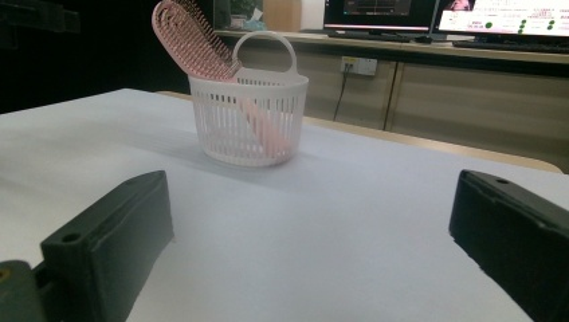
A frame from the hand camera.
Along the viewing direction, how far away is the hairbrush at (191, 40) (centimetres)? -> 34.4 centimetres
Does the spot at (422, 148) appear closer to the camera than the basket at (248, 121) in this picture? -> Nope
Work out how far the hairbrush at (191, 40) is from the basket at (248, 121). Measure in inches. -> 5.2 inches
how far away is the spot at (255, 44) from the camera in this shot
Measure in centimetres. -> 162.2 centimetres
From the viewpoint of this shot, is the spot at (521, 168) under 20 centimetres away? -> Nope
